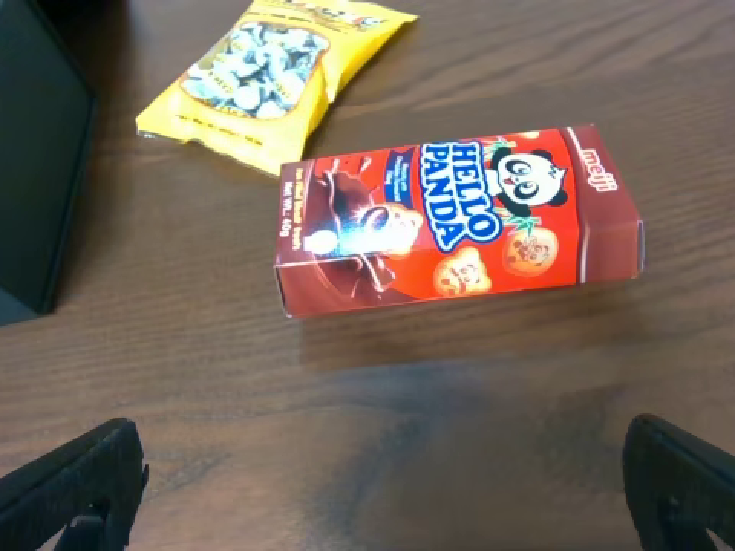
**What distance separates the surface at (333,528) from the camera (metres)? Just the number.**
0.177

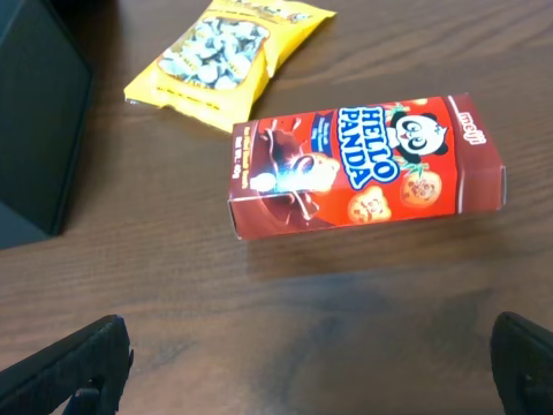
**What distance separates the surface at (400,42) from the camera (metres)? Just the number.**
0.303

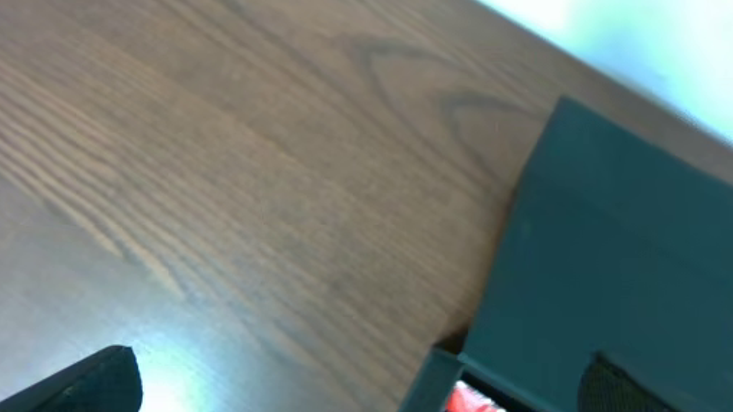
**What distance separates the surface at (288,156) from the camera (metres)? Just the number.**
0.389

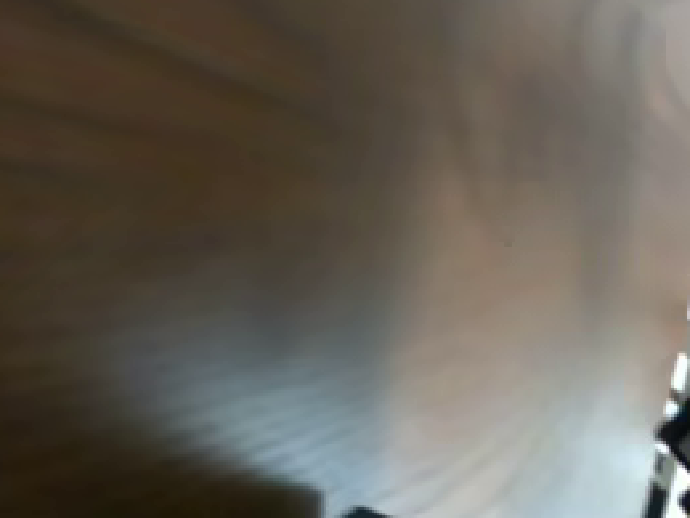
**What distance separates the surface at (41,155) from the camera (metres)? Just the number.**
0.172

